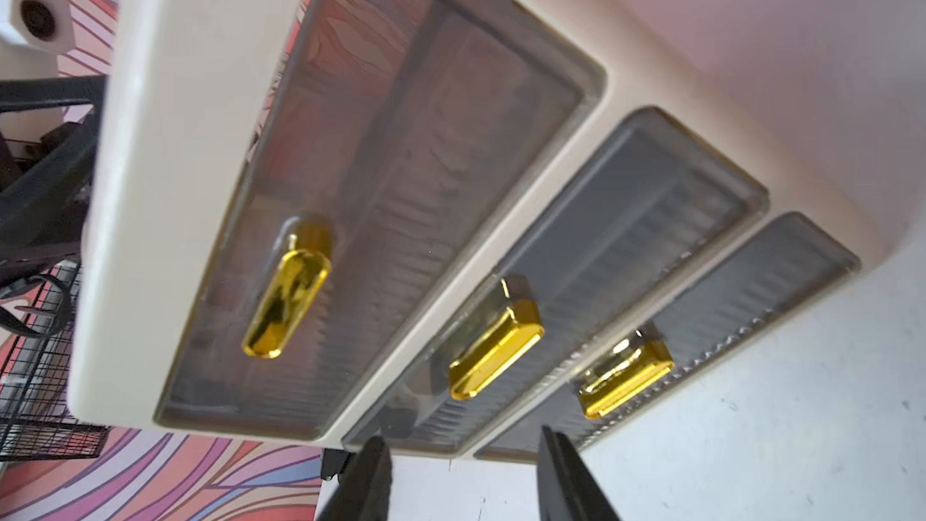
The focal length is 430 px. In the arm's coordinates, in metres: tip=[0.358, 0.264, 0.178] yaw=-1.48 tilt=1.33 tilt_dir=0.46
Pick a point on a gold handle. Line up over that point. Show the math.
Gold handle: pixel (289, 287)
Going straight down, the gripper lands at: (826, 514)
Offset right in the image ≈ -0.029 m
Offset up in the image ≈ 0.040 m
Image right, in the arm's axes = (cos(yaw), sin(yaw)) = (cos(-1.48), sin(-1.48)) = (0.091, -0.996)
Image up, in the arm's axes = (-sin(yaw), cos(yaw)) = (0.996, 0.091)
Move = offset right · image right + offset up · image up = -0.029 · (0.091, -0.996) + 0.040 · (0.996, 0.091) = (0.037, 0.033) m
Target = tip + move = (0.358, 0.264) + (0.037, 0.033) = (0.395, 0.297) m
Distance to move = √(0.037² + 0.033²) = 0.050 m
Already lined up (within 0.02 m)? 0.050 ≥ 0.02, so no
